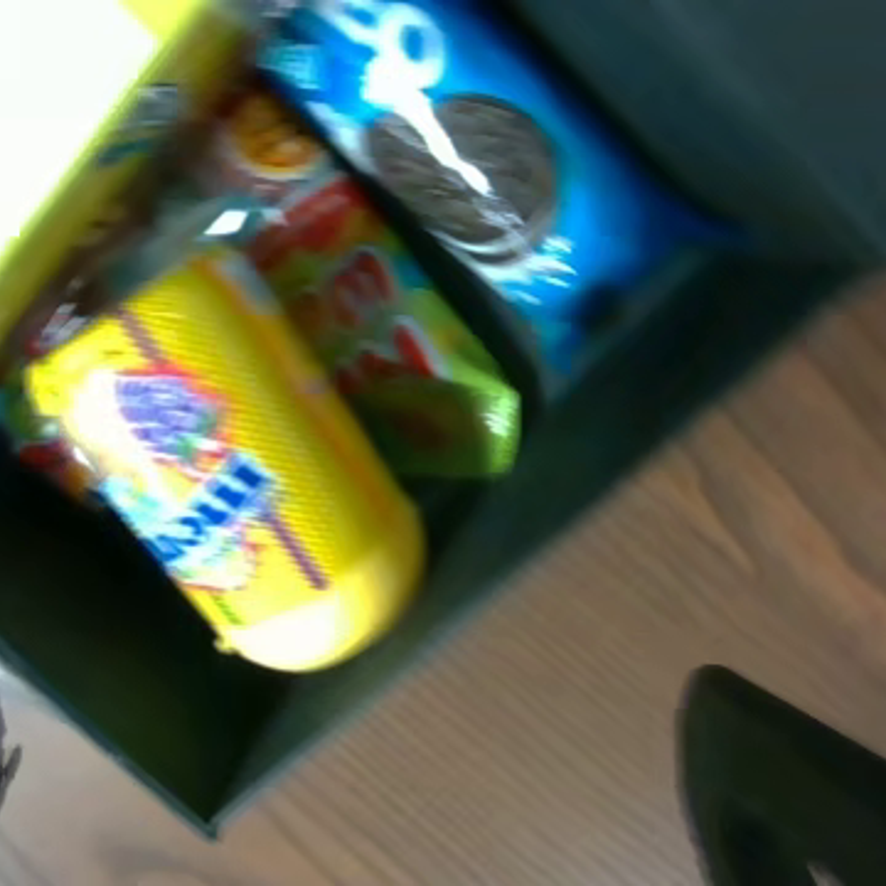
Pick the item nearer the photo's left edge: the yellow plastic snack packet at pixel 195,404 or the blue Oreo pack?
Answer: the yellow plastic snack packet
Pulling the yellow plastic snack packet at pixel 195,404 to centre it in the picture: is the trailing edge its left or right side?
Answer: left
